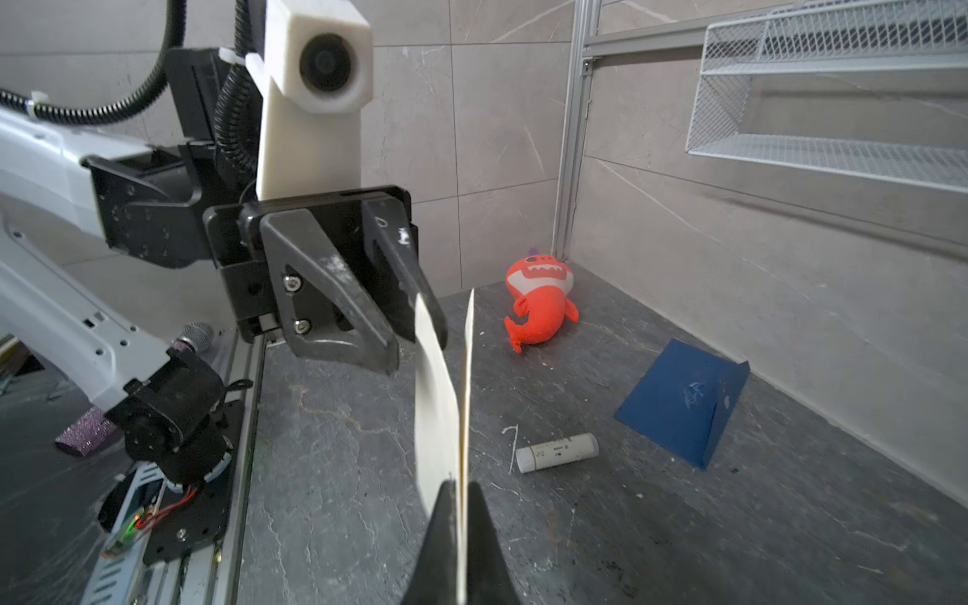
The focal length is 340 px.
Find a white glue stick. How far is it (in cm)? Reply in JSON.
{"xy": [576, 448], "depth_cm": 40.2}
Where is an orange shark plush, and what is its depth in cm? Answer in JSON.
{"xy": [539, 280], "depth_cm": 61.6}
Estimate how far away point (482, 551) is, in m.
0.07
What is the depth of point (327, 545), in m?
0.35
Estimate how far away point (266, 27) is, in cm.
12.1
